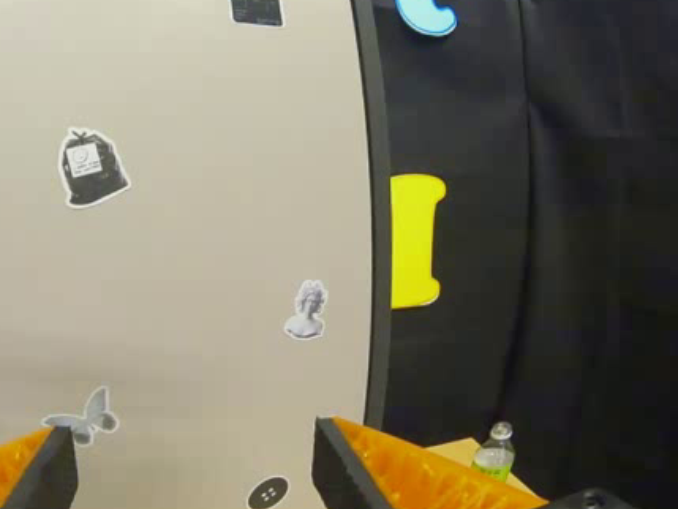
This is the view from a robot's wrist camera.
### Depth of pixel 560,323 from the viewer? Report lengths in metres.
The depth is 1.065 m.

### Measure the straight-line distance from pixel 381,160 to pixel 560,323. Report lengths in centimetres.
approx 86.9 cm

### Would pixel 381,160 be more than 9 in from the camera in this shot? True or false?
True

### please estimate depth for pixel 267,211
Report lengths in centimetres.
I'd estimate 32.0 cm.

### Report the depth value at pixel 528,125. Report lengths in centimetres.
That's 109.3 cm.

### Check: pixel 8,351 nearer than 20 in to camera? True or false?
True

